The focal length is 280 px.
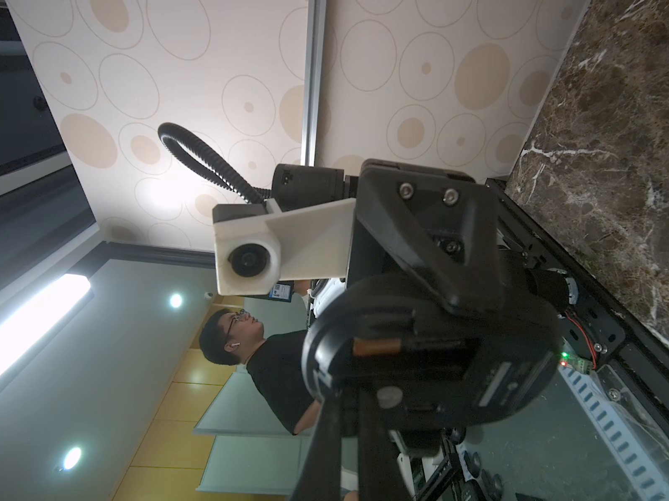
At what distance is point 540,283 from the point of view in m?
0.379

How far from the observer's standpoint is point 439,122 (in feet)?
1.847

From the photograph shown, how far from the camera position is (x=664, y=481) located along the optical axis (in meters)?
0.260

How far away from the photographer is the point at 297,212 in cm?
15.8

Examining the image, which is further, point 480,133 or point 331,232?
point 480,133

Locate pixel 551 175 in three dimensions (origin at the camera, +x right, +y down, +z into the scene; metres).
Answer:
(0.360, -0.116, 0.443)

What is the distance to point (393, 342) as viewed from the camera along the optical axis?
92mm

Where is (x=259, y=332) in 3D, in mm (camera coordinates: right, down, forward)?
(-299, 310, 1165)

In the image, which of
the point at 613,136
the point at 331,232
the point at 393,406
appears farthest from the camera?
the point at 613,136

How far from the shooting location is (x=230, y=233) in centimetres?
14.2

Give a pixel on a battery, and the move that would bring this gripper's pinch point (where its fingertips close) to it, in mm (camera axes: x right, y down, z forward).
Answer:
[378,347], offset (8, -20, -3)

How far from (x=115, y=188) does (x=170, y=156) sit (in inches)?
6.42

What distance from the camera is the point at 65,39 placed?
1.683ft

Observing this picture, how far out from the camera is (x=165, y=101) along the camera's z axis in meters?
0.565

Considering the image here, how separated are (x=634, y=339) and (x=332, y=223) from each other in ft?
1.263

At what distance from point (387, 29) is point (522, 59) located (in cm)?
25.6

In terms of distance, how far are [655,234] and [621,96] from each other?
17.7cm

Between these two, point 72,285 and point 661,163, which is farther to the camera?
point 72,285
